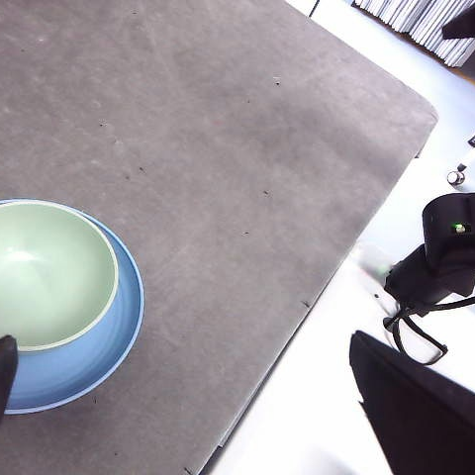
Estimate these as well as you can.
Relative to the gripper's current aim, how far over and up or down is the blue plate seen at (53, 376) (centimetres)? A rough figure will do.
11 centimetres left and 17 centimetres down
In this picture, the bowl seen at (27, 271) is left of the gripper or right?
left
What depth would a depth sensor at the camera report for the bowl (centimetres)? A rough figure will do.
approx. 42 centimetres
How far does the TCP still need to travel forward to reach the level of the blue plate (centimetres)? A rough figure will do.
approx. 20 centimetres
